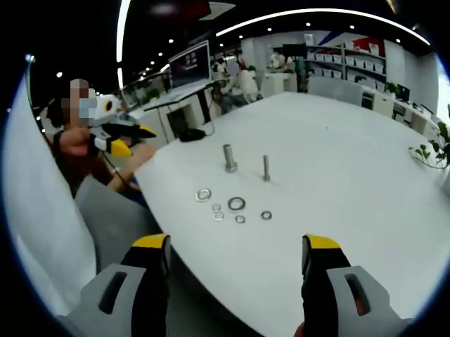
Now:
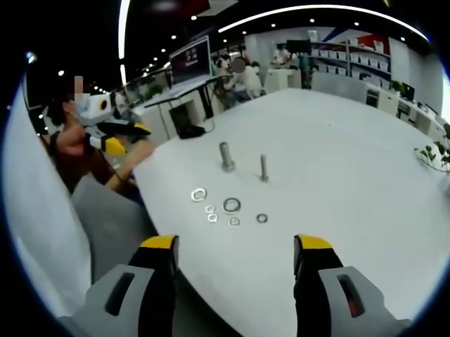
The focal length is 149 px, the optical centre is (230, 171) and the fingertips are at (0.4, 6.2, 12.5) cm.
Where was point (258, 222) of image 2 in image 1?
[263, 219]
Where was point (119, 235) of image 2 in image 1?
[123, 236]
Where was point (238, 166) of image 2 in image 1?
[240, 167]
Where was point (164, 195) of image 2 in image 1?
[167, 196]
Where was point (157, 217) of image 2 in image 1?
[161, 218]
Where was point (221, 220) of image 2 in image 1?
[227, 218]
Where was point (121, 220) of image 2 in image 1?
[124, 221]
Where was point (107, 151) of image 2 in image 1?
[112, 152]
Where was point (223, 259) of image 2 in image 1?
[231, 256]
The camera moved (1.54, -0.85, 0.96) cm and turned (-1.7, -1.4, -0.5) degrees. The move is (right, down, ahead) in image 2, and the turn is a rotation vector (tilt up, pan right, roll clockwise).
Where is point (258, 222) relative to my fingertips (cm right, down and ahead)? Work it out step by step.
In image 1: (263, 219)
Lens distortion: small
With the camera's turn undone = (263, 219) rotated by (1.7, 1.4, 0.5) degrees = (266, 215)
Shift in x = 266 − 258 = 8 px, too small to triangulate
Estimated depth ≈ 23.4 cm
Right of the camera ≈ 4.6 cm
Down from the camera ≈ 8.6 cm
Offset = (right, down, depth) − fingertips = (4.6, 8.6, 23.4) − (0.4, 6.2, 12.5) = (4.2, 2.4, 10.9) cm
Is that point where the fingertips would close? no
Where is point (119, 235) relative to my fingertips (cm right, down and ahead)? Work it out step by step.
In image 1: (123, 236)
Lens distortion: too large to triangulate
Estimated depth ≈ 19.6 cm
Right of the camera ≈ -20.1 cm
Down from the camera ≈ 11.7 cm
Offset = (right, down, depth) − fingertips = (-20.1, 11.7, 19.6) − (0.4, 6.2, 12.5) = (-20.5, 5.5, 7.1) cm
Is that point where the fingertips would close? no
